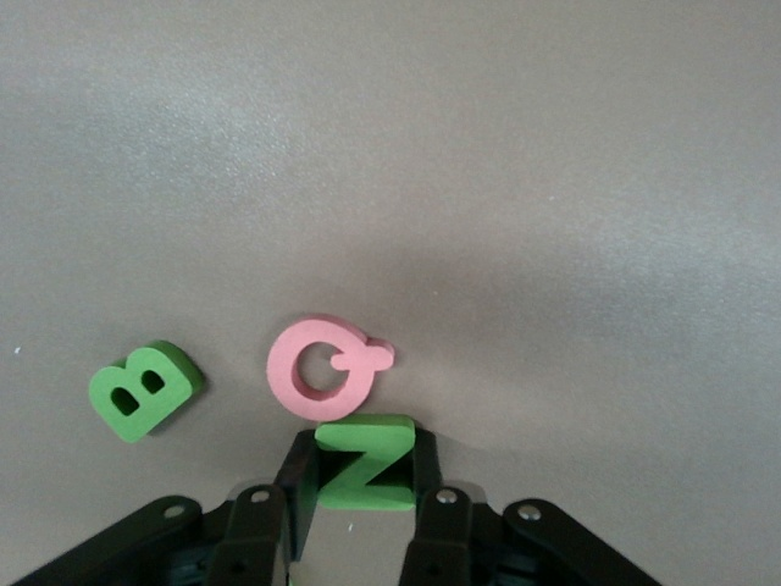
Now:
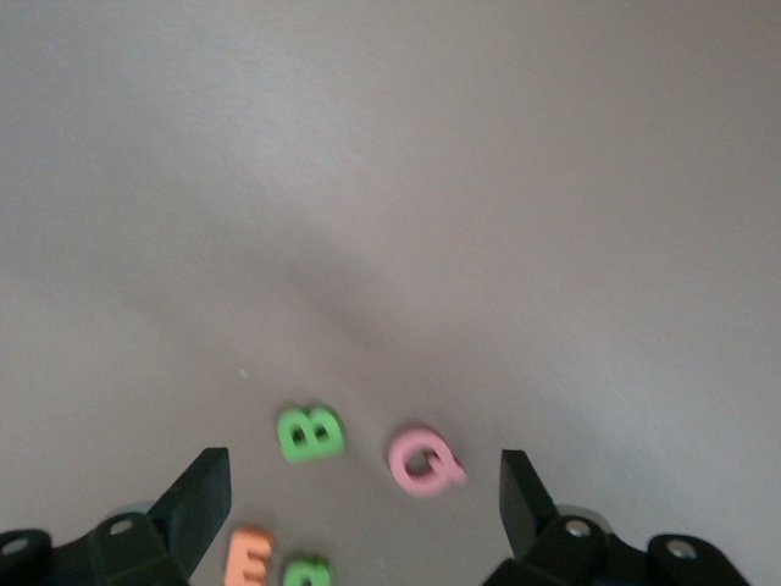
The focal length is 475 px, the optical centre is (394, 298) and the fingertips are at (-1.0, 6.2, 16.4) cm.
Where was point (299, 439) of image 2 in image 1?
[126, 400]
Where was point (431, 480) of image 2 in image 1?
[339, 387]
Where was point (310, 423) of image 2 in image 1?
[131, 374]
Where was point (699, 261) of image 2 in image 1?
out of view
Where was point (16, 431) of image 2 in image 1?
out of view
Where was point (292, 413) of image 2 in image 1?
[101, 372]
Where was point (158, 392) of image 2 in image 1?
out of view
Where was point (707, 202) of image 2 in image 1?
out of view
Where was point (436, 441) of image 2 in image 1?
[330, 330]
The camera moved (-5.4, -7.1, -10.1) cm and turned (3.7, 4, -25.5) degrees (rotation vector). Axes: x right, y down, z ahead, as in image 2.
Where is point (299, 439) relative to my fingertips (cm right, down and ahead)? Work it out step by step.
Same point in image 1: (126, 400)
Lens distortion: small
Corrected for the turn = (126, 400) rotated by (-3.7, -4, 25.5) degrees = (53, 296)
Parallax in x = 53 - 299 = -246 px
Pixels from centre = 53 - 394 = -341 px
Depth = (focal length · move right - pixels from centre · move ahead) / parallax = (475 · (-5.4) - (-341) · (-10.1)) / (-246) = (-2565 - 3444.1) / (-246) = -6009.1 / (-246) = 24.4 cm
Right of the camera = (x - centre x) · depth / focal length = (299 - 394) · 24.4 / 475 = -4.9 cm
Down from the camera = (y - centre y) · depth / focal length = (439 - 298) · 24.4 / 475 = 7.2 cm
From the fingertips = (right, down, depth) - fingertips = (-4.9, 7.2, 24.4) - (-1.0, 6.2, 16.4) = (-3.9, 1.0, 8.0) cm
Between the fingers? no
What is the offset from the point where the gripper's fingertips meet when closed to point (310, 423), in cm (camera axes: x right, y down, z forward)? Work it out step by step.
Same point in image 1: (131, 374)
Lens distortion: small
Corrected for the turn = (131, 374) rotated by (-3.7, -4, 25.5) degrees = (71, 274)
Parallax in x = 71 - 310 = -239 px
Pixels from centre = 71 - 394 = -323 px
Depth = (focal length · move right - pixels from centre · move ahead) / parallax = (475 · (-5.4) - (-323) · (-10.1)) / (-239) = (-2565 - 3262.3) / (-239) = -5827.3 / (-239) = 24.4 cm
Right of the camera = (x - centre x) · depth / focal length = (310 - 394) · 24.4 / 475 = -4.3 cm
Down from the camera = (y - centre y) · depth / focal length = (423 - 298) · 24.4 / 475 = 6.4 cm
From the fingertips = (right, down, depth) - fingertips = (-4.3, 6.4, 24.4) - (-1.0, 6.2, 16.4) = (-3.3, 0.2, 8.0) cm
Between the fingers? no
